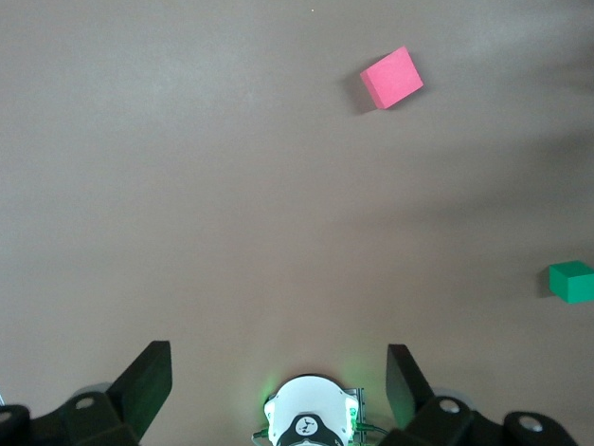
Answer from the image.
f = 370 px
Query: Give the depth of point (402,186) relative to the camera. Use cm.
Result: Roughly 60.4 centimetres.
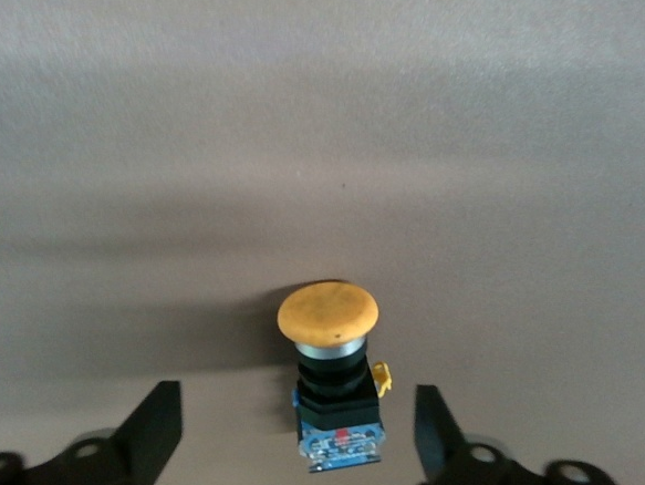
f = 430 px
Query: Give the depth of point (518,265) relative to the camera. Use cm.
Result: Roughly 18.9 centimetres.
